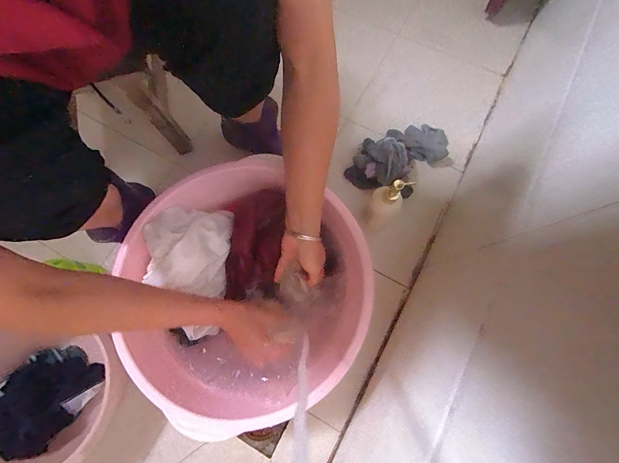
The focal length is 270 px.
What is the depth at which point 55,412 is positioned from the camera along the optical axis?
47.5 cm

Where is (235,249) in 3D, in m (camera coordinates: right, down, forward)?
(-0.136, 0.033, 0.497)

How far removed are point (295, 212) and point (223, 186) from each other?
0.17 meters

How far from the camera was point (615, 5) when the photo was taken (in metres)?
0.34

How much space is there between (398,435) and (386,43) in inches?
33.42

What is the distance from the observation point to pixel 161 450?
0.49m

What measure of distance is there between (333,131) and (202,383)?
435 mm

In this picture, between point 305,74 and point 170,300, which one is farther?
point 170,300

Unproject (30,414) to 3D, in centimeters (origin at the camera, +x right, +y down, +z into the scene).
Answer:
(-47.2, 31.0, 45.7)

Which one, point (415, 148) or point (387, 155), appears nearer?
point (387, 155)

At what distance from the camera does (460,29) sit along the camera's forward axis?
0.74 m

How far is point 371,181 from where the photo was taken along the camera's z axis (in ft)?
1.93

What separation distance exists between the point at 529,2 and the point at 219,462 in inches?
51.28

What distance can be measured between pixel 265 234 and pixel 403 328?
12.54 inches

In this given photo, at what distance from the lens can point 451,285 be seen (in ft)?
1.70

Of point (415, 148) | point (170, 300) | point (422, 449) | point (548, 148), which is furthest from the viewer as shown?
point (415, 148)

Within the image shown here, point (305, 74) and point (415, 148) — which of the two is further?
point (415, 148)

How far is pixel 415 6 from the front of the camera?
0.81 m

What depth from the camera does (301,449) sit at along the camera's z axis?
0.49 metres

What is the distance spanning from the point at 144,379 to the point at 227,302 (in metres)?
0.15

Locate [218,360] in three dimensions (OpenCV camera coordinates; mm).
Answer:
(-157, 225, 470)

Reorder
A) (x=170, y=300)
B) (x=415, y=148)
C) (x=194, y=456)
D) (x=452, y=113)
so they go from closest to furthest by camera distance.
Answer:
(x=170, y=300) → (x=194, y=456) → (x=415, y=148) → (x=452, y=113)

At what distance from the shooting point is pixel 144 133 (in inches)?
23.03
